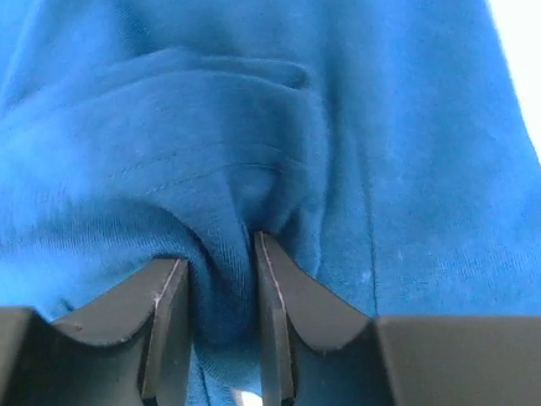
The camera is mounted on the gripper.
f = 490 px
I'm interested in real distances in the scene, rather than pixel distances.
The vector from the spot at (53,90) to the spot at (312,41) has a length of 8.4 cm.
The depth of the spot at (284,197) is 14.3 cm.
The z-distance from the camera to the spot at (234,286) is 13.1 cm.
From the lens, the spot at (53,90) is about 15.1 cm away.
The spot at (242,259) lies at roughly 13.2 cm from the camera.
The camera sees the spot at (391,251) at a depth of 14.6 cm.
